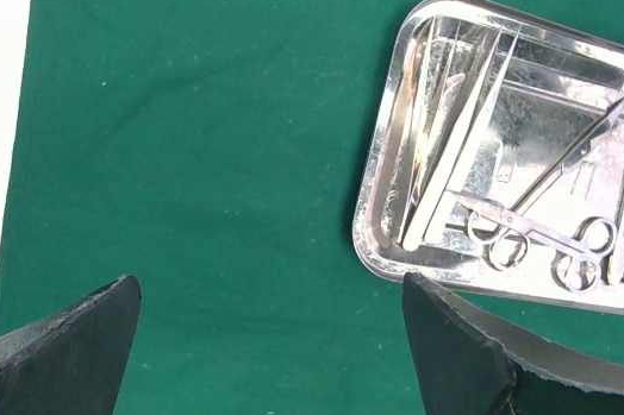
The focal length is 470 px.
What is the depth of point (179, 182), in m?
0.25
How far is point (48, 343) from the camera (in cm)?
9.2
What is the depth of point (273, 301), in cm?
27.1
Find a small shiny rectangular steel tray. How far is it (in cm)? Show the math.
Location: (512, 111)
Edges: (505, 296), (547, 23)
Size in the image = √((547 − 505)² + (296 − 23)²) = 276 px
Physical size ≈ 17.0 cm
Depth = focal length × physical size ÷ size in the image = 470 × 17.0 ÷ 276 = 28.9 cm
